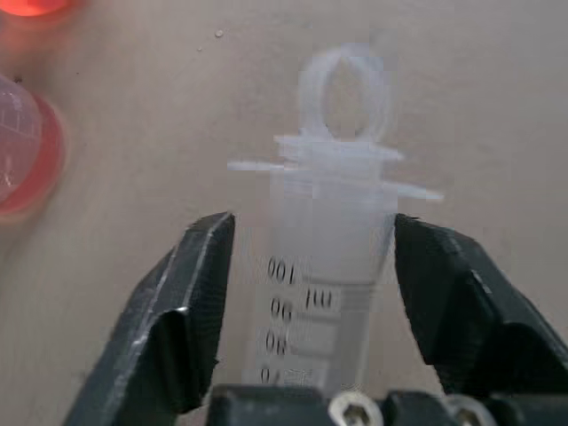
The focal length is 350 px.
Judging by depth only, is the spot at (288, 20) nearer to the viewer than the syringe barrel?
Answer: No.
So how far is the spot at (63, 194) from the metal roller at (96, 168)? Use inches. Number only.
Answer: Not in view.
